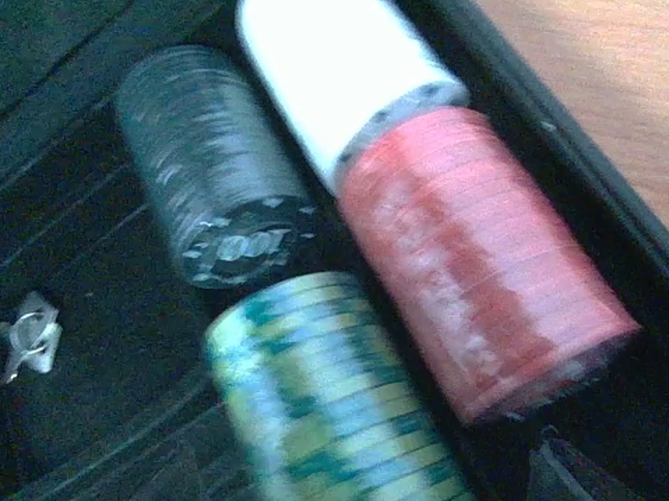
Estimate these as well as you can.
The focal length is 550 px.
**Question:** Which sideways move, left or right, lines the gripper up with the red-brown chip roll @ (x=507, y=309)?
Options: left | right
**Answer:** right

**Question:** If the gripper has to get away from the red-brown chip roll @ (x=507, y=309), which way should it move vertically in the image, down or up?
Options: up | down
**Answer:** down

